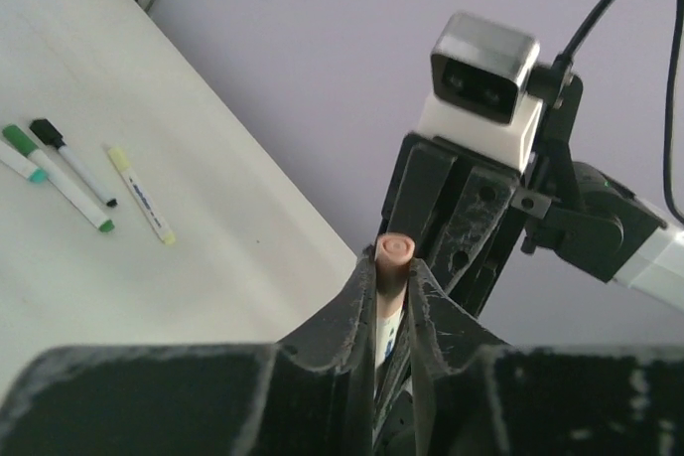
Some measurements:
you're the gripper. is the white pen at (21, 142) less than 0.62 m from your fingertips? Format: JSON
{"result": true}
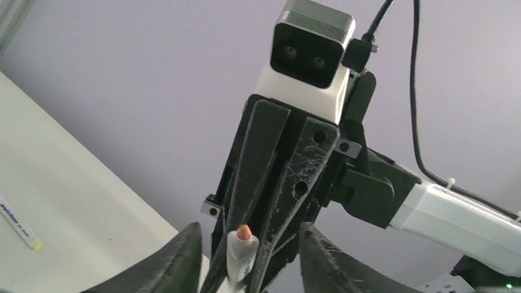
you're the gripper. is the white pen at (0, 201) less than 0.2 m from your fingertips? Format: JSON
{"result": false}
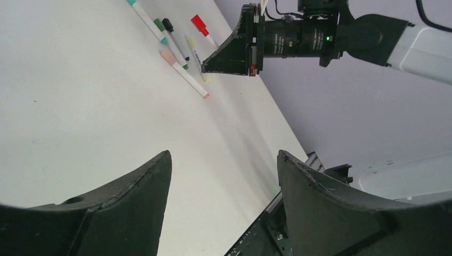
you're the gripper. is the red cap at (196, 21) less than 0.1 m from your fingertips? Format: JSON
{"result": false}
